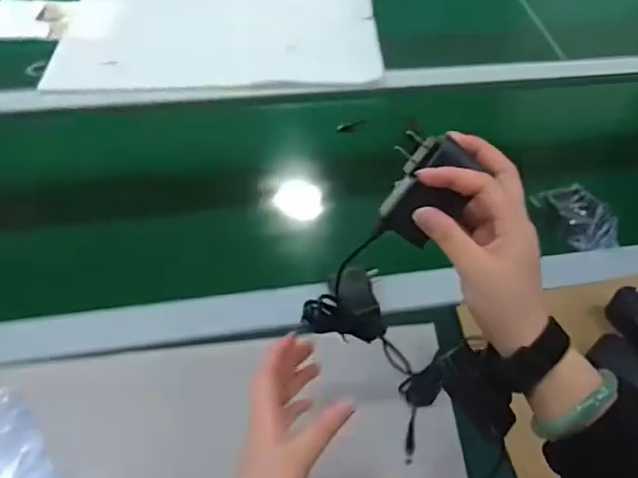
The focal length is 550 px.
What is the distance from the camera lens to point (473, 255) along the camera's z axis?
1.162 ft

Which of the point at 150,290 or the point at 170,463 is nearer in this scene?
the point at 170,463

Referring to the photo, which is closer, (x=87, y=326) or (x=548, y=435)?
(x=548, y=435)

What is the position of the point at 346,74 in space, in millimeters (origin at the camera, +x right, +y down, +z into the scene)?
(53, -279, 961)

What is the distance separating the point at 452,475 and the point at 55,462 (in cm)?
35.8

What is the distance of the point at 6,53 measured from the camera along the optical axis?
119.4cm

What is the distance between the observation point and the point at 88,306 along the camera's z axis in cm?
82.5

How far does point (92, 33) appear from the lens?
1048 millimetres

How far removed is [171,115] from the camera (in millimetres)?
844

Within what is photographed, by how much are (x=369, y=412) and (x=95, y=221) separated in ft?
1.638

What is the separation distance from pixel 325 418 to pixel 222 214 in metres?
0.525

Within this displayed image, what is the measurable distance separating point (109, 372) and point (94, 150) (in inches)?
13.48

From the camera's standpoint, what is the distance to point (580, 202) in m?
0.682

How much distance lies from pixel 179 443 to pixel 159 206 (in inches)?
15.00

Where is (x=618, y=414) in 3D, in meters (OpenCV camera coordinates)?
(0.240, 0.141, 0.406)

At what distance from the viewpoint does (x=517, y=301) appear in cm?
34.6

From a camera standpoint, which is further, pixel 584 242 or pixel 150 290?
pixel 150 290

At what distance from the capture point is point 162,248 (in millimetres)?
857

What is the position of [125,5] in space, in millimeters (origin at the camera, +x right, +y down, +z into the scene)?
(-340, -422, 1099)

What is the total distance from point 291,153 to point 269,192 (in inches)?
2.79

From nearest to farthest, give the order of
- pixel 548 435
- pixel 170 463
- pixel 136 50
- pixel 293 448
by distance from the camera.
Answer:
pixel 548 435 < pixel 293 448 < pixel 170 463 < pixel 136 50

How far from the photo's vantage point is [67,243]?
812mm

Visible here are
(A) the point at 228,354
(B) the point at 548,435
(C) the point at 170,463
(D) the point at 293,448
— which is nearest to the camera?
(B) the point at 548,435
